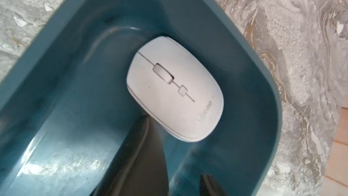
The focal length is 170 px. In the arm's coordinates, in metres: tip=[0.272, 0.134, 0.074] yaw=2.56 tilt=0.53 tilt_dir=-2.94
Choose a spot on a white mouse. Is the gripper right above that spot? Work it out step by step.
White mouse: pixel (175, 89)
Going straight down, the gripper lands at: (133, 138)
Offset right in the picture ≈ 0.028 m
Offset up in the picture ≈ 0.043 m
Picture right, in the arm's axes = (cos(yaw), sin(yaw)) = (cos(2.56), sin(2.56)) = (-0.836, 0.549)
Picture up, in the arm's axes = (-sin(yaw), cos(yaw)) = (-0.549, -0.836)
Move = offset right · picture right + offset up · picture up = 0.028 · (-0.836, 0.549) + 0.043 · (-0.549, -0.836) = (-0.047, -0.021) m
Target = tip + move = (0.272, 0.134) + (-0.047, -0.021) = (0.225, 0.113) m
Length of the move = √((-0.047)² + (-0.021)²) = 0.051 m
Lined up (within 0.02 m)? 0.051 ≥ 0.02, so no
